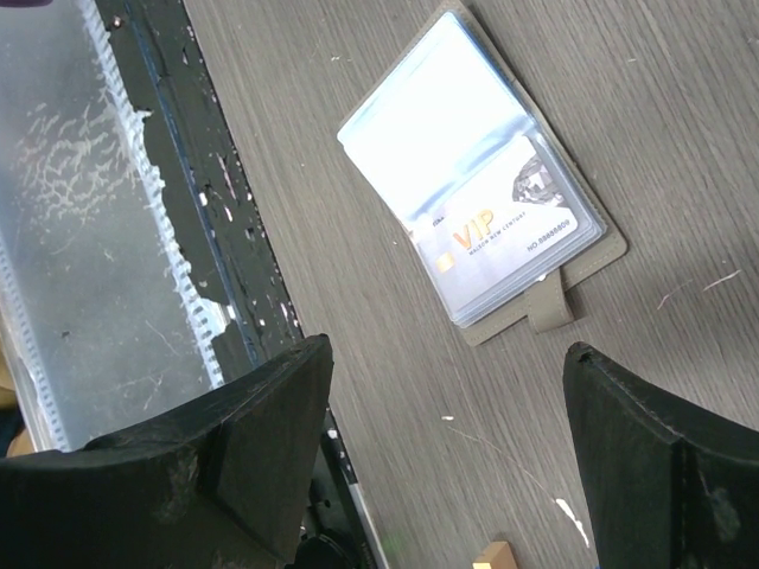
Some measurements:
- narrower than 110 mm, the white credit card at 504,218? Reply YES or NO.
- YES.
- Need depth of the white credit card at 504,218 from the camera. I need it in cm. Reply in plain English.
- The depth of the white credit card at 504,218 is 25.7 cm.
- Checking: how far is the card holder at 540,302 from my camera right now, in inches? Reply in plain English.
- The card holder at 540,302 lies at roughly 10.1 in from the camera.
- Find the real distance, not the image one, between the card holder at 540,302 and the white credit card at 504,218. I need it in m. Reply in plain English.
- The estimated distance from the white credit card at 504,218 to the card holder at 540,302 is 0.046 m.
